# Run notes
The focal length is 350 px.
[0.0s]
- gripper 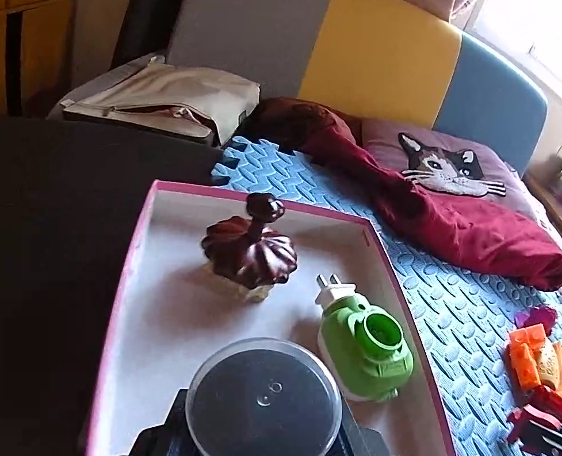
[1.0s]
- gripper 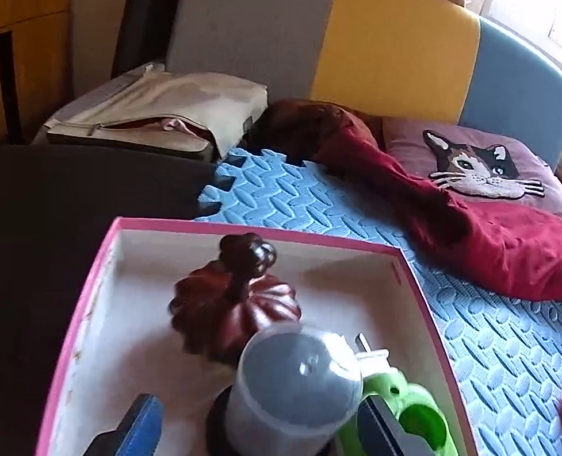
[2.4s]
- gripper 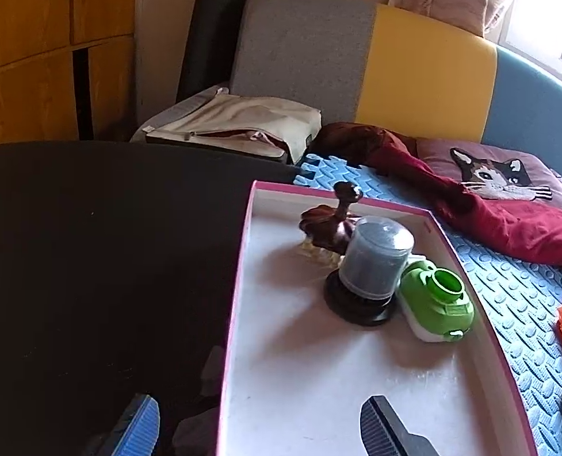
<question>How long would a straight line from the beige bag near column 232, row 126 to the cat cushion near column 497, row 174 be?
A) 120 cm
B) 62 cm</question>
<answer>B</answer>
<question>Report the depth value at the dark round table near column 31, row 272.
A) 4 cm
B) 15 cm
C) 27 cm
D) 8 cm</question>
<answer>C</answer>
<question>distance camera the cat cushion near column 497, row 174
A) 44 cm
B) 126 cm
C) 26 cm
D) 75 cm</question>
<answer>D</answer>
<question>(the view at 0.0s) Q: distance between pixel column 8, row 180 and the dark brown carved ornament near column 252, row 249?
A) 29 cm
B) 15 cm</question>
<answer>A</answer>
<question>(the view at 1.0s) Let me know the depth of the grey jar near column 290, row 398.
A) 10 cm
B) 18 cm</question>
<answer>A</answer>
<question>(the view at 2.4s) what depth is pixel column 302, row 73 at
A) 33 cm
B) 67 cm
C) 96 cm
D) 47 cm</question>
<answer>C</answer>
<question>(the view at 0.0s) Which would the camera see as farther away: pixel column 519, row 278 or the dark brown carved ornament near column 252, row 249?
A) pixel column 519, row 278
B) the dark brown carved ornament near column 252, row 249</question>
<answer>A</answer>
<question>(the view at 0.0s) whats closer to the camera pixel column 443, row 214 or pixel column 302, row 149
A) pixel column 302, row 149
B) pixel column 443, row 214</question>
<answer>B</answer>
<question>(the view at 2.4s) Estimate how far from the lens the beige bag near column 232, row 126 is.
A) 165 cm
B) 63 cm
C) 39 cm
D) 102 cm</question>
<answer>B</answer>
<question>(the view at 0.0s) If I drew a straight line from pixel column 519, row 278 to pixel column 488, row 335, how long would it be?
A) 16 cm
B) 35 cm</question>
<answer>A</answer>
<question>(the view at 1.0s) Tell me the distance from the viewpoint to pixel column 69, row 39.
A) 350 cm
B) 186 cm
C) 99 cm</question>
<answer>C</answer>
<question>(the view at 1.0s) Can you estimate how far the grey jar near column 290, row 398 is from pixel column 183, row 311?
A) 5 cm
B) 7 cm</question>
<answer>B</answer>
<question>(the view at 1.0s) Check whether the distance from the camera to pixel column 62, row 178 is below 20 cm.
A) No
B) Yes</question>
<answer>A</answer>
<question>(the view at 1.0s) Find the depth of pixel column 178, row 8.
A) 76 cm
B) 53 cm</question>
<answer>A</answer>
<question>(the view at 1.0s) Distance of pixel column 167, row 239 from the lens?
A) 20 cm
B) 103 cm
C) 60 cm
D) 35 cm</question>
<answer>A</answer>
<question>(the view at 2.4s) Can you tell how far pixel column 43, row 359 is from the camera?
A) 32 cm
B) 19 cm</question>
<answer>B</answer>
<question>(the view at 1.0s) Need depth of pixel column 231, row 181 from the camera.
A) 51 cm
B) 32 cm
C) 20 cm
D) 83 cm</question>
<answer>B</answer>
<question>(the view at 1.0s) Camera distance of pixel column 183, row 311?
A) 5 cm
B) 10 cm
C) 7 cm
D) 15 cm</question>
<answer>D</answer>
